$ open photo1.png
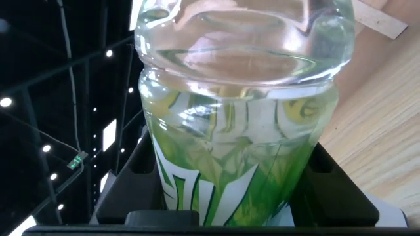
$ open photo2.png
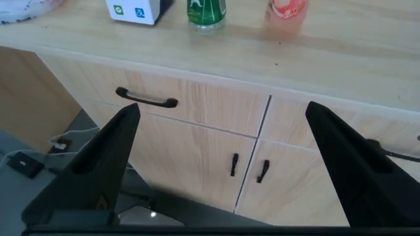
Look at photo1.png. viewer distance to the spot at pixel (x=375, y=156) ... 21.1 cm
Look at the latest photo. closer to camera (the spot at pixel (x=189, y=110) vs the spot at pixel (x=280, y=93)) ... The spot at pixel (x=280, y=93)
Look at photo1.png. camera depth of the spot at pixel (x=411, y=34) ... 24.9 cm
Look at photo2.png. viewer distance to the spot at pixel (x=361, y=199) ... 8.1 cm
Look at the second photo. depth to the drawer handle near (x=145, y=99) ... 48.3 cm
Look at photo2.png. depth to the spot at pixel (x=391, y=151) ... 42.9 cm
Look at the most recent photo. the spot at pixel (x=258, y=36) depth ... 40.6 cm
